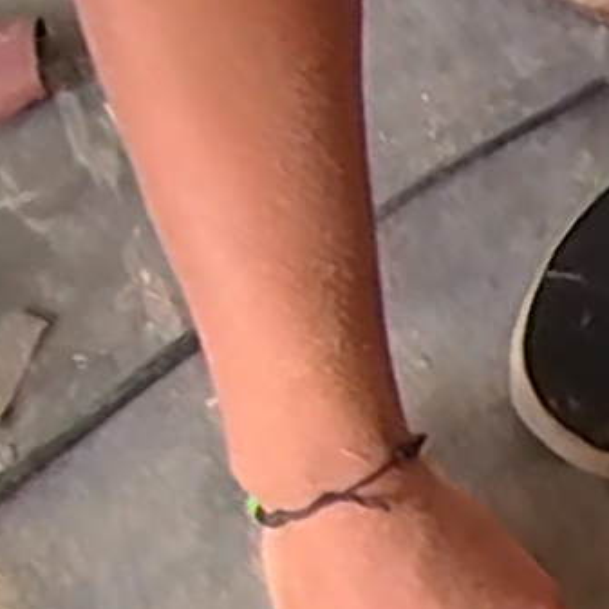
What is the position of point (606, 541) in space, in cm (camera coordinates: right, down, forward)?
(10.9, 8.5, 49.0)

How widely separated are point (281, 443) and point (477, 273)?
18.9cm

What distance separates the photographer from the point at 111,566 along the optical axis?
511mm

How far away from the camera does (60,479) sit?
527mm

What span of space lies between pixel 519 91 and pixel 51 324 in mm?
230

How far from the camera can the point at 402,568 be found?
0.398m

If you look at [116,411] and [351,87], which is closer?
[351,87]

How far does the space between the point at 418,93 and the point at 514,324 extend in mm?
129

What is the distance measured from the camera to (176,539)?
51.6 cm

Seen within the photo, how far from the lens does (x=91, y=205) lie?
603mm

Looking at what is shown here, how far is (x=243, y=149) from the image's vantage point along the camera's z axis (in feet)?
1.224

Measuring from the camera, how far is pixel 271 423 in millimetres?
401

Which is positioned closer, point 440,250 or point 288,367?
point 288,367

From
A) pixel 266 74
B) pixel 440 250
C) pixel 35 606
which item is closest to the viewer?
pixel 266 74

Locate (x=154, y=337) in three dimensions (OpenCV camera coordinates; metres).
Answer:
(-0.061, 0.013, 0.561)

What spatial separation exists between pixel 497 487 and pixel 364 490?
0.381ft

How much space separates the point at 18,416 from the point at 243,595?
0.383 ft

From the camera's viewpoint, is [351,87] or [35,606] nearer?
[351,87]

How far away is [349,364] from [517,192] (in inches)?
8.49

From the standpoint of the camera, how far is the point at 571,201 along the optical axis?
0.582 metres

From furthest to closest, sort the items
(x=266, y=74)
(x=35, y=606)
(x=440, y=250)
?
(x=440, y=250), (x=35, y=606), (x=266, y=74)

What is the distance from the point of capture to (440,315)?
0.557m

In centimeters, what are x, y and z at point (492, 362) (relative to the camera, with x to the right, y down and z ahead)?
(7.4, 2.3, 53.8)
